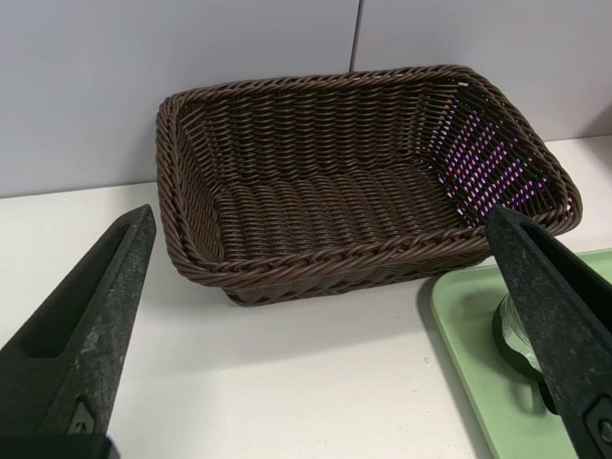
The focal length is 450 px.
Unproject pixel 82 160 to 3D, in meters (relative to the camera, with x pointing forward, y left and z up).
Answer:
(0.412, 0.214, 0.066)

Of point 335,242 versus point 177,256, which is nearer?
point 177,256

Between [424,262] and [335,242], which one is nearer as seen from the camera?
[424,262]

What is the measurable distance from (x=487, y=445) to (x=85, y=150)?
16.15 inches

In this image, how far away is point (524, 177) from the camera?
1.215ft

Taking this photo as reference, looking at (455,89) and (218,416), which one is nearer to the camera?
(218,416)

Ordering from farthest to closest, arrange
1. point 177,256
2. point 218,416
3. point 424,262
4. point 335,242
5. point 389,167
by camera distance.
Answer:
point 389,167 > point 335,242 > point 424,262 > point 218,416 > point 177,256

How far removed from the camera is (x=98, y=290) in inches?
3.29

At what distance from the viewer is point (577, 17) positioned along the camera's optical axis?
0.42 metres

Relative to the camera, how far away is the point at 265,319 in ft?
1.18

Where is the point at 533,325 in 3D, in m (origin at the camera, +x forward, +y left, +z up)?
(0.103, -0.051, -0.022)

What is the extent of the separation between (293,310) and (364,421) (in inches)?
3.96

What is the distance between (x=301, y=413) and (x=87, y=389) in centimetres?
26.4

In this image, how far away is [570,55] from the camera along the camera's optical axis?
44.6cm

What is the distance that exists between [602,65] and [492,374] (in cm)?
34.2

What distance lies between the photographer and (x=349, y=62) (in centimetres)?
39.8

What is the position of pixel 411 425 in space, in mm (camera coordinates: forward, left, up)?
(316, -74, -138)

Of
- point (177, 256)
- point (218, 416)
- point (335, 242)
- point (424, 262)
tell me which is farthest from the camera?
point (335, 242)

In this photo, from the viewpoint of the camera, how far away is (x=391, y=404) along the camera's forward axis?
324 mm

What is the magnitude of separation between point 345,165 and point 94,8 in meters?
0.26

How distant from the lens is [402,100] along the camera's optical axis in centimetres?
42.7

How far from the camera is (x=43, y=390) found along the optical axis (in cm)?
6.5

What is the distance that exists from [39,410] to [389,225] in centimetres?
37.7
